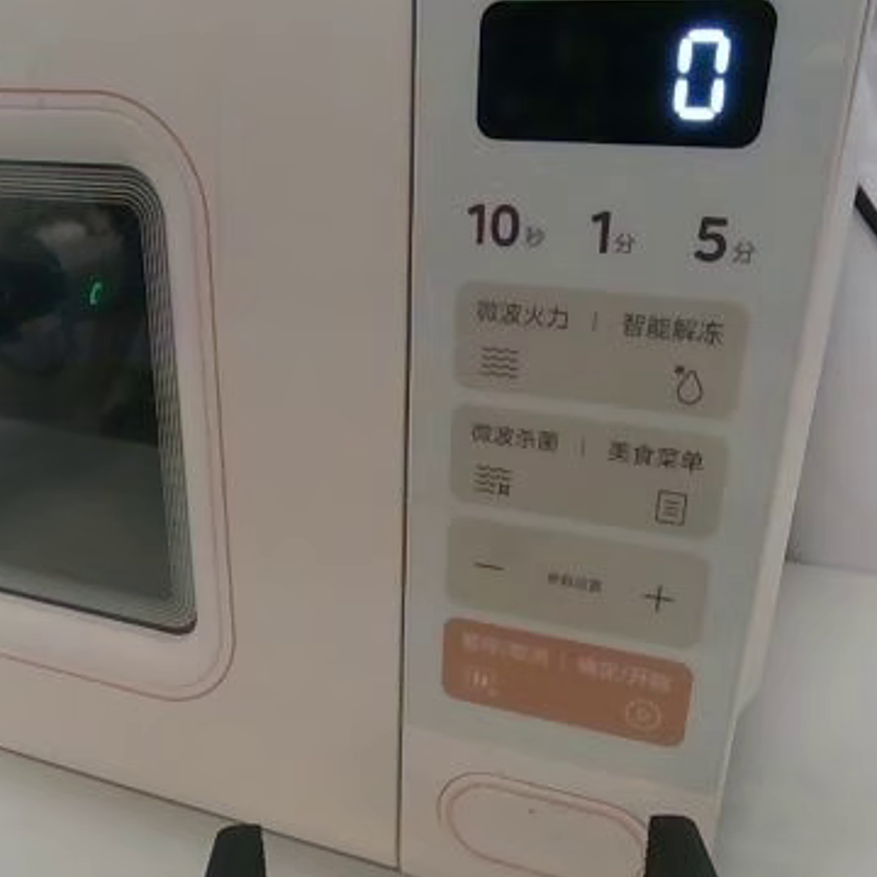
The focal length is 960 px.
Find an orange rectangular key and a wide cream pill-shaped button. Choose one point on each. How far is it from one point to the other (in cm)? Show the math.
Orange rectangular key: pixel (576, 680), depth ≈ 22.4 cm
Wide cream pill-shaped button: pixel (539, 831), depth ≈ 24.6 cm
Gap in the image plane ≈ 4.3 cm
Depth gap = 24.6 - 22.4 = 2.2 cm
Straight-line distance = sqrt(gap in the image plane^2 + depth gap^2) = sqrt(4.3^2 + 2.2^2) = 4.8 cm
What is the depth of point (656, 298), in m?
0.185
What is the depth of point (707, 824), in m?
0.227
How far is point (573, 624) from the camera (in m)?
0.218
